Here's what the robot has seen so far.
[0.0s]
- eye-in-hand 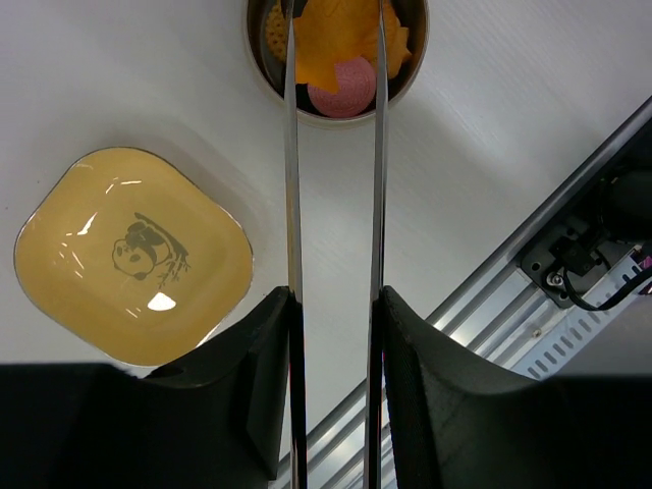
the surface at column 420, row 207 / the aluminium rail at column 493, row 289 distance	4.0 inches
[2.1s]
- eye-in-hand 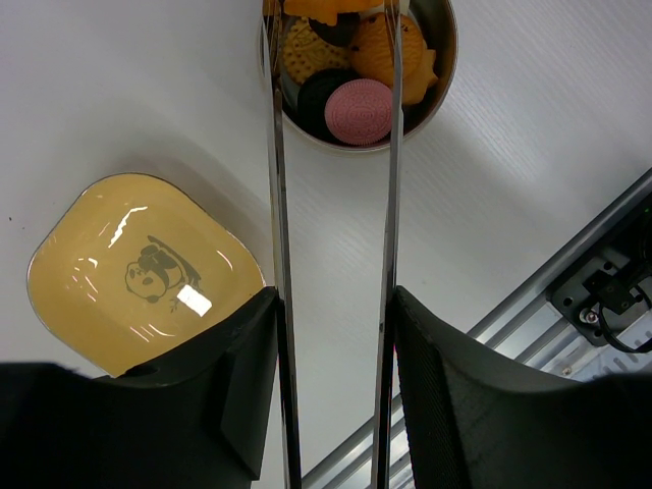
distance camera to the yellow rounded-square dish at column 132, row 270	11.7 inches
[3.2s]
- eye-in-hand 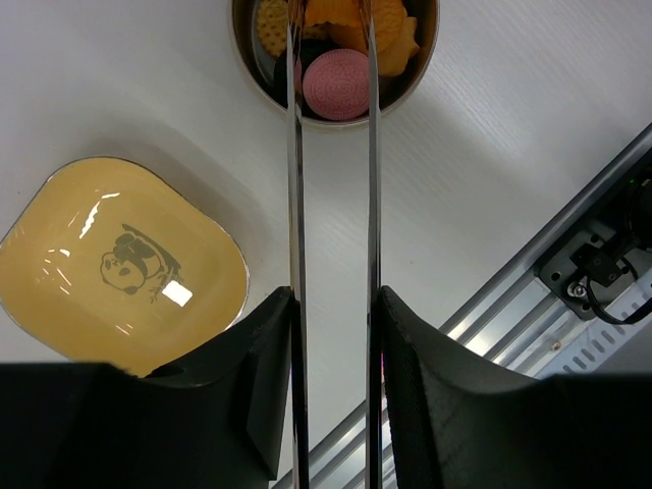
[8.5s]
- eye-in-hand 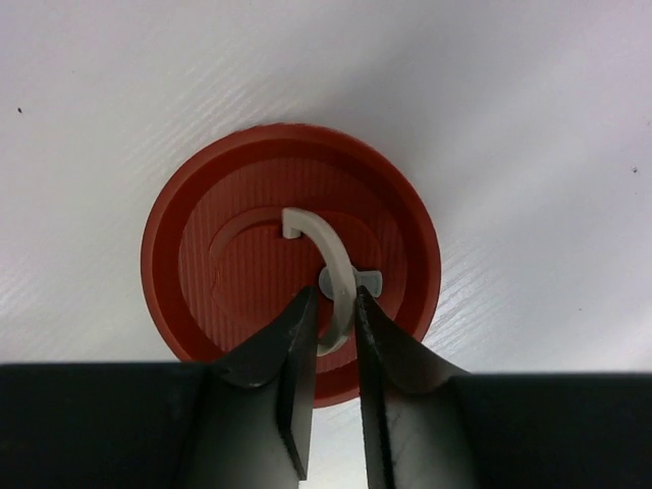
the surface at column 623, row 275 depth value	6.6 inches
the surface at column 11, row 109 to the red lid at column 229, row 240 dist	4.0 inches
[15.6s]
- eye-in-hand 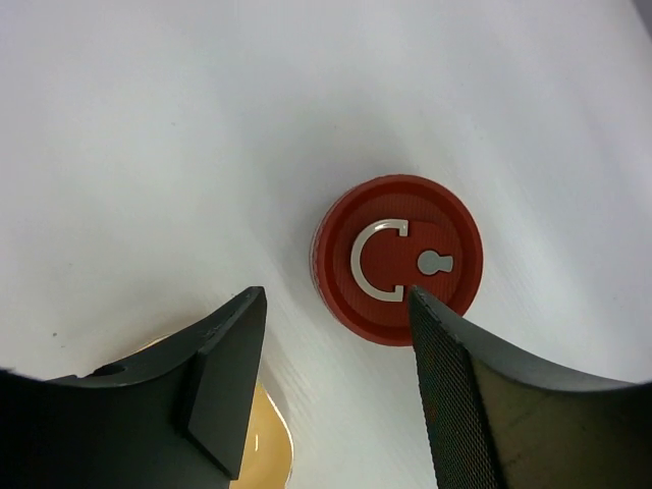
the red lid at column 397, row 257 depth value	10.5 inches
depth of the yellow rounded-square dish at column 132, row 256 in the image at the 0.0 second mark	12.0 inches
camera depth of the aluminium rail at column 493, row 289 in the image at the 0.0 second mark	13.7 inches
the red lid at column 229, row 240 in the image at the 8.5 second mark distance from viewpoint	6.0 inches
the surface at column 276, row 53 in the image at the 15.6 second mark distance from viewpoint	12.7 inches
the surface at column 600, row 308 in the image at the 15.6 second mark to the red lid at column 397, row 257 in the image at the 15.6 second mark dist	9.1 inches
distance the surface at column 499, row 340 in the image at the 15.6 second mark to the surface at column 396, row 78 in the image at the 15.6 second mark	11.6 inches
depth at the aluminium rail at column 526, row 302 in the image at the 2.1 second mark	12.6 inches
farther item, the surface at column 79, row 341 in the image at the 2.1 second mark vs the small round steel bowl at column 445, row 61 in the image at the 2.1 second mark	the surface at column 79, row 341 in the image at the 2.1 second mark
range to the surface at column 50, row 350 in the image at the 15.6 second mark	11.4 inches
